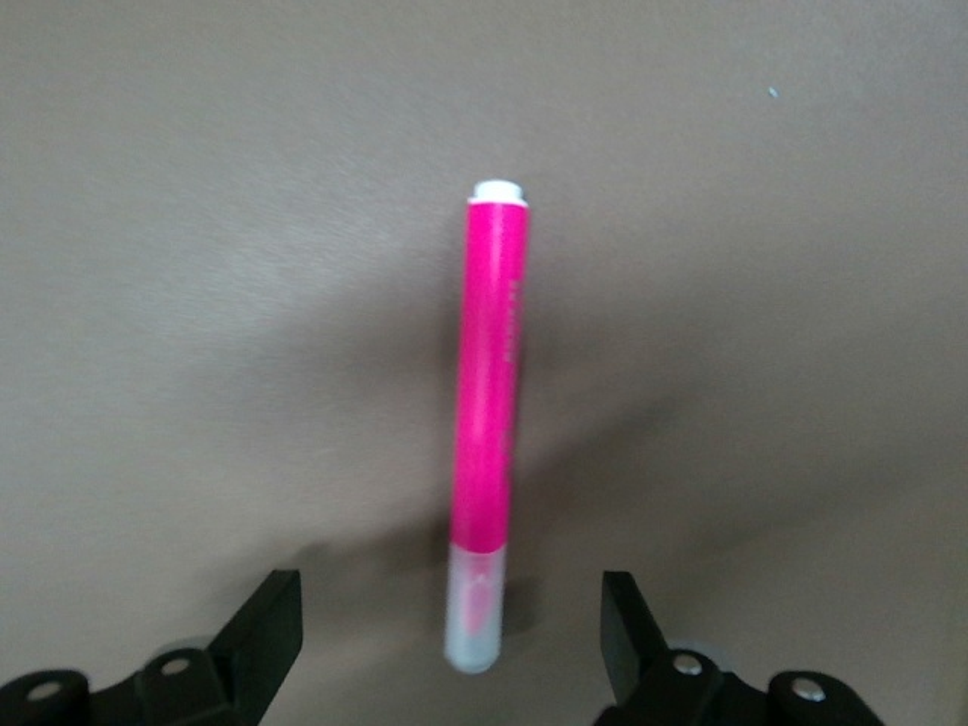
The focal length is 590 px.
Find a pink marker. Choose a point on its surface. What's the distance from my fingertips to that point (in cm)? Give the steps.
Where the fingertips would meet: pixel (451, 591), depth: about 16.4 cm
Pink marker: pixel (492, 439), depth: about 15.1 cm
Ahead = object depth - fingertip depth = 15.1 - 16.4 = -1.3 cm
Right of the fingertips: about 1.1 cm
Down from the fingertips: about -4.4 cm
Distance = sqrt(ahead^2 + right^2 + down^2) = sqrt((-1.3)^2 + 1.1^2 + (-4.4)^2) = 4.7 cm
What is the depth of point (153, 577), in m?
0.161
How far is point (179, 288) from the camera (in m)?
0.151
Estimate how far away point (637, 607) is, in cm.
13.2
